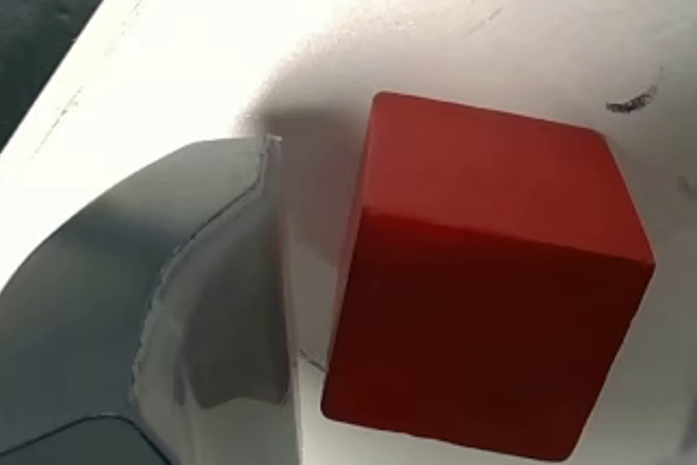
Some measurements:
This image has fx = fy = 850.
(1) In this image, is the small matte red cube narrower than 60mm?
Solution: yes
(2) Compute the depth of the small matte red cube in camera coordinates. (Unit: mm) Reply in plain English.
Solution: The small matte red cube sits about 115mm away.
